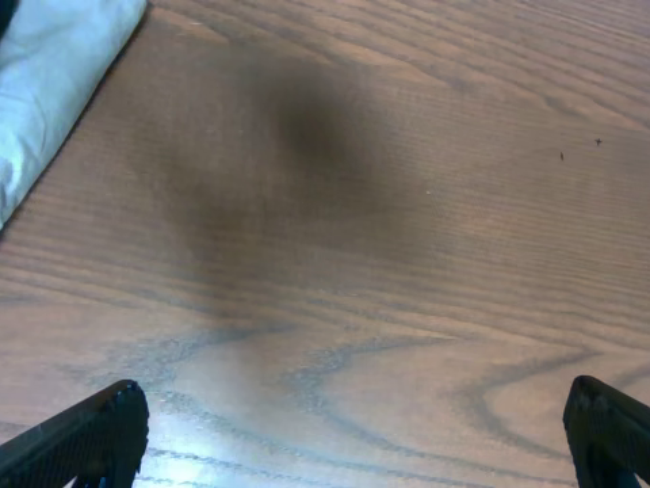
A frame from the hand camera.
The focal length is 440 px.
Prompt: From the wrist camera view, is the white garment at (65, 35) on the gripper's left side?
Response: yes

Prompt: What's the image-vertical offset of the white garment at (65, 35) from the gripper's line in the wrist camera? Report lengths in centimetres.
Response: up 7.0

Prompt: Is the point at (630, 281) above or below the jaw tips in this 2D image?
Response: above

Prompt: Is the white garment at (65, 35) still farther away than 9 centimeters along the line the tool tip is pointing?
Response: yes

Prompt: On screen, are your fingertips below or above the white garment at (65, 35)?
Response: below

